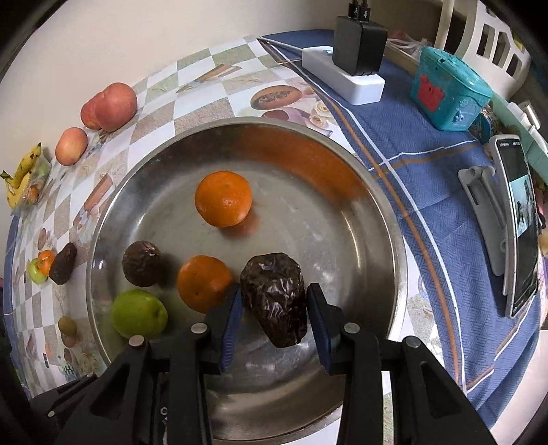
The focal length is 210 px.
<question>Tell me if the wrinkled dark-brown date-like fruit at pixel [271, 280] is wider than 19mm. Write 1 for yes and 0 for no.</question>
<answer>1</answer>
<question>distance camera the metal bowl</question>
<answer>143mm</answer>
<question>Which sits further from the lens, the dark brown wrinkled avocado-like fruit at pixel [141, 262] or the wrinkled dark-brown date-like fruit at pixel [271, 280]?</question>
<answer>the dark brown wrinkled avocado-like fruit</answer>
